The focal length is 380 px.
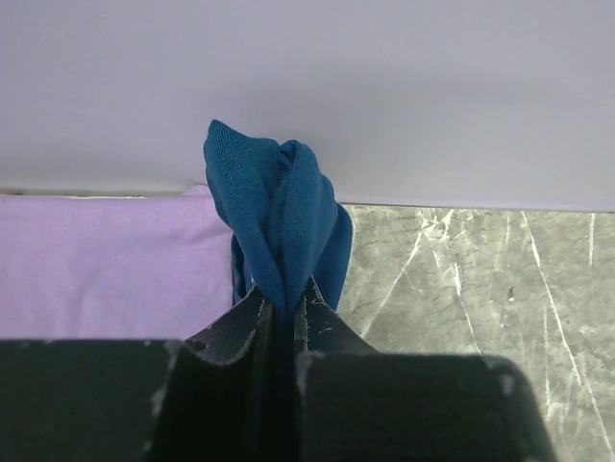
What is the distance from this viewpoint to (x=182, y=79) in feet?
0.668

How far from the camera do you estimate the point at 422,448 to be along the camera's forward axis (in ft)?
0.094

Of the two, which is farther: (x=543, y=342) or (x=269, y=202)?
(x=543, y=342)

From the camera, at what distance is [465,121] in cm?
25.3

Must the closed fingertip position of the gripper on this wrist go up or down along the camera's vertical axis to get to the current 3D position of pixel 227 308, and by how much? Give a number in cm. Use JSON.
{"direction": "down", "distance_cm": 4.2}

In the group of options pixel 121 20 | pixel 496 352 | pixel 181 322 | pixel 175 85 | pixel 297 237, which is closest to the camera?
pixel 297 237

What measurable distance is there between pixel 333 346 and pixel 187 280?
24.5cm

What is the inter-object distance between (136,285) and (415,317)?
24.5 centimetres

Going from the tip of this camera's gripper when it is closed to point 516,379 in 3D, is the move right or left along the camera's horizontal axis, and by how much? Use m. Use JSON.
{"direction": "right", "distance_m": 0.025}

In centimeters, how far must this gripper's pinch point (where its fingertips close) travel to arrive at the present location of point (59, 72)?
16.3

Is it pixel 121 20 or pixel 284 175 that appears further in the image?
pixel 121 20

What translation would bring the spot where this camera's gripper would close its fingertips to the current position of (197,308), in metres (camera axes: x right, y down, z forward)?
(-0.080, 0.041, 0.147)

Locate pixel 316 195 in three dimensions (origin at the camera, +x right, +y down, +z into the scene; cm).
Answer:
(0.4, -1.3, 13.3)

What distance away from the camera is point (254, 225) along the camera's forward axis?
0.119m

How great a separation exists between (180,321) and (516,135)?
0.944ft

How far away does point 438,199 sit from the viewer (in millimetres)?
383

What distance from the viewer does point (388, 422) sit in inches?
1.17

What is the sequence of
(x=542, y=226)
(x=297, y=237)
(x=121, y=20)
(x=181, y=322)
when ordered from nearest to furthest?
(x=297, y=237)
(x=121, y=20)
(x=181, y=322)
(x=542, y=226)

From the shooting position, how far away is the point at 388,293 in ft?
1.158

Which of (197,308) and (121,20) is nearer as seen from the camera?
(121,20)

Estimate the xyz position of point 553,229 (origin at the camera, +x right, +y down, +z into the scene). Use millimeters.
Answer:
(269, -4, 406)

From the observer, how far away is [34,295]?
27.9 cm

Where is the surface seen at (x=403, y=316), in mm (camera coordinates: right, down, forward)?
(90, 77, 350)

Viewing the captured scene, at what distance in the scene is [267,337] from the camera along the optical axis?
0.275 feet

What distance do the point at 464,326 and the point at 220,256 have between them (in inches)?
9.36

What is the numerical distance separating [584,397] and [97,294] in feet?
1.482

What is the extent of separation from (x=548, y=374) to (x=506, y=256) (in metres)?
0.119
